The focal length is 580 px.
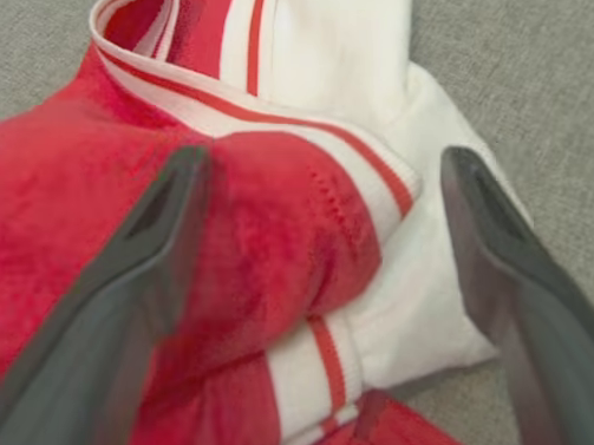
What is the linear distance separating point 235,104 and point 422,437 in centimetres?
9.2

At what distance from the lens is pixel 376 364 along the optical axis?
0.396 feet

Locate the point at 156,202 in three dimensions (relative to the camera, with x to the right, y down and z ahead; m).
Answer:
(-0.022, -0.003, 0.090)

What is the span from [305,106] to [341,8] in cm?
3.5

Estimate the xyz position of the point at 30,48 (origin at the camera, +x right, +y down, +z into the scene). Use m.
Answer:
(-0.105, -0.068, 0.220)

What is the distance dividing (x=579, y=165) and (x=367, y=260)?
0.249 ft

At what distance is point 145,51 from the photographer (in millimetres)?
181

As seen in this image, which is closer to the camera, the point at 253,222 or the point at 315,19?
the point at 253,222

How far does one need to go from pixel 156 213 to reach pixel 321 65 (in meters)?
0.093

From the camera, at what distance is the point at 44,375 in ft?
0.219

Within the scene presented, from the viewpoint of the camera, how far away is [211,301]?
102mm

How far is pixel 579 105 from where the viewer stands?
16.0 cm

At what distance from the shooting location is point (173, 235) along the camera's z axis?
8.4cm

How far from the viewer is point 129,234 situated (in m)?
0.085

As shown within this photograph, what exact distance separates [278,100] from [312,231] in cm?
7.0

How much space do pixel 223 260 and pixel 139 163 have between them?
26mm

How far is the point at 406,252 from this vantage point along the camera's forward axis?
0.411 ft

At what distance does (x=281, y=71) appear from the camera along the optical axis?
16.9 centimetres

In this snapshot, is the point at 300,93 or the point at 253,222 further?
the point at 300,93

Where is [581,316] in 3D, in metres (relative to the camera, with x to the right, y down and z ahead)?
(0.035, 0.011, 0.071)
